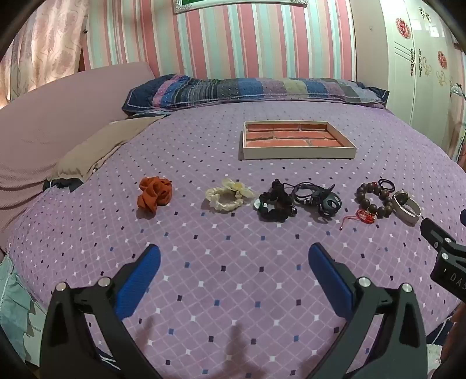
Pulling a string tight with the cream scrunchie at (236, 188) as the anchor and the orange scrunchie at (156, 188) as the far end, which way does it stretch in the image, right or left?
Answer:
left
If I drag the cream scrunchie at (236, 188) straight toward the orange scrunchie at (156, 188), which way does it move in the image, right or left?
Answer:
left
